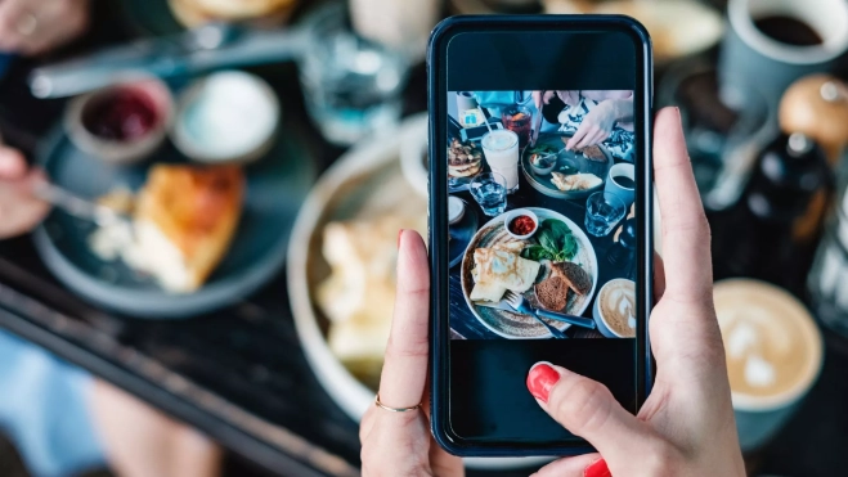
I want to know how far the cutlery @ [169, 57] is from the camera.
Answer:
0.923 m
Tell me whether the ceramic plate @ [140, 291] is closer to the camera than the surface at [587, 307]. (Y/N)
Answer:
N
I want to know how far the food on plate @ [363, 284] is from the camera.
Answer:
0.817 m
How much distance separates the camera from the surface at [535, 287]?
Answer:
0.645 m
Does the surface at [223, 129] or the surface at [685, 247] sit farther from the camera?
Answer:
the surface at [223, 129]
